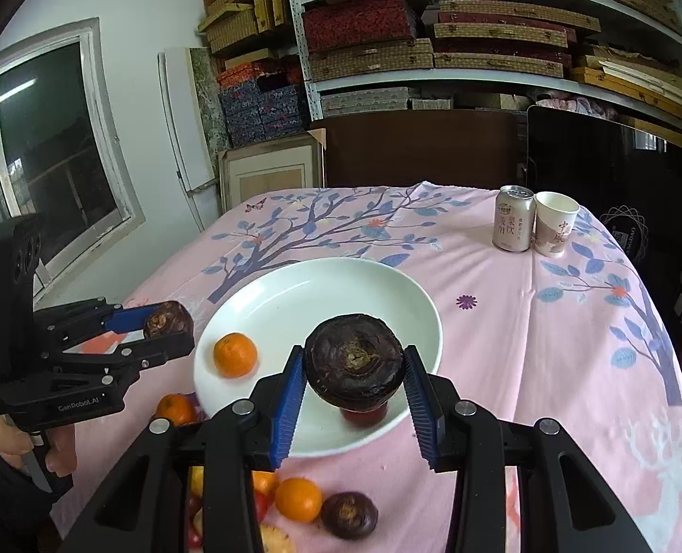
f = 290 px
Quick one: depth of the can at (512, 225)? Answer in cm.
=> ~36.2 cm
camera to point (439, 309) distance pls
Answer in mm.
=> ~325 mm
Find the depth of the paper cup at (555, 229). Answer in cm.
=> ~32.6 cm
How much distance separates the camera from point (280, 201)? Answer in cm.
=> ~69.2 cm
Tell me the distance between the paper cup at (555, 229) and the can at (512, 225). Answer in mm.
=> ~66 mm
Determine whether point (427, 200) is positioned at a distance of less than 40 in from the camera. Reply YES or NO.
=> YES
